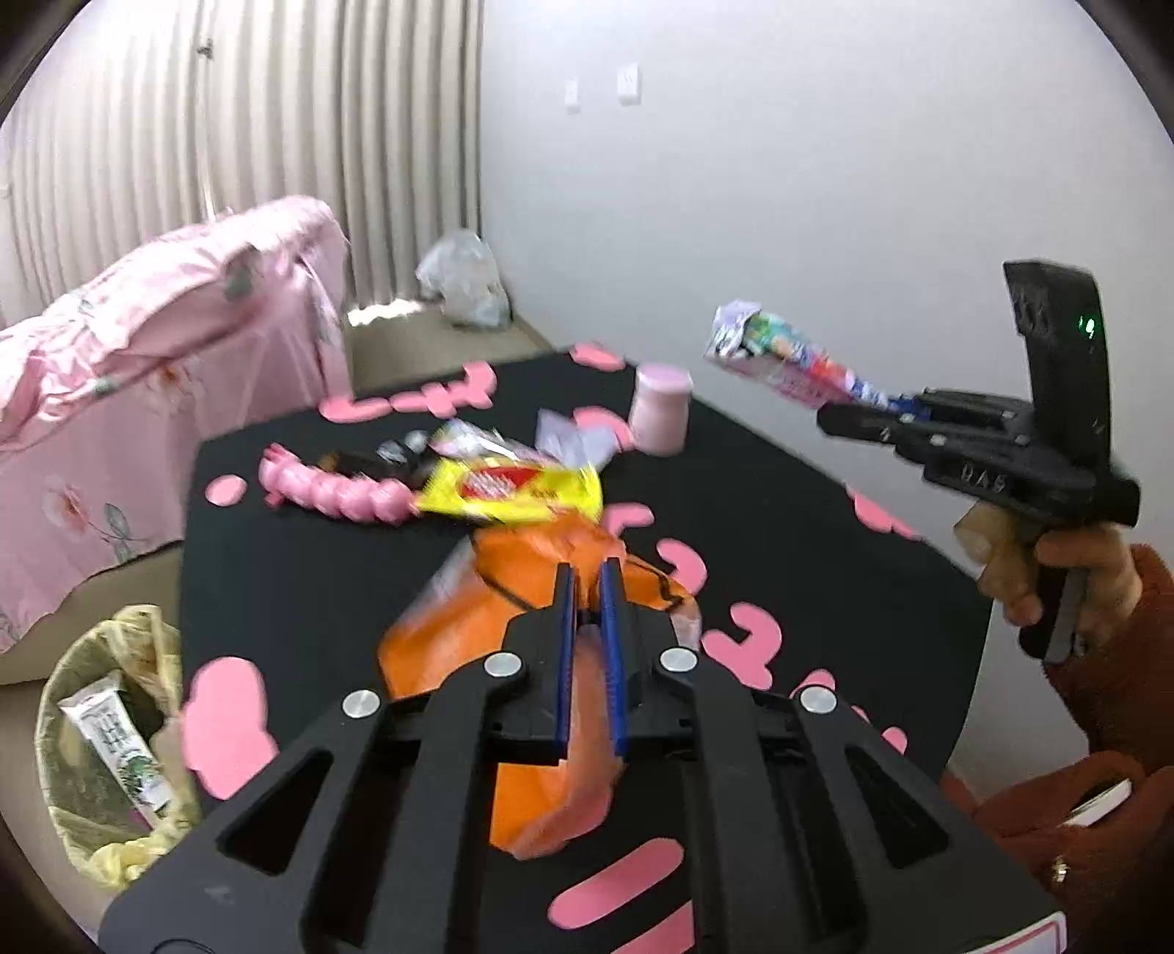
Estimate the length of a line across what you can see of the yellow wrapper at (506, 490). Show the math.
Actual span ≈ 12.8 cm
Edges: (428, 481), (602, 501)
Apparent span = √((602 − 428)² + (501 − 481)²) = 175 px
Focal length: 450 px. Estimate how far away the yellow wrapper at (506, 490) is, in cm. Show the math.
Distance from the camera = focal length × actual span ÷ apparent span = 450 × 12.8 ÷ 175 = 32.9 cm
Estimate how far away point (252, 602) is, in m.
0.224
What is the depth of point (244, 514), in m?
0.287
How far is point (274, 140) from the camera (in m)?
1.281
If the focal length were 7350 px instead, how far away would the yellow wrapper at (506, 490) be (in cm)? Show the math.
Distance from the camera = focal length × actual span ÷ apparent span = 7350 × 12.8 ÷ 175 = 537.6 cm
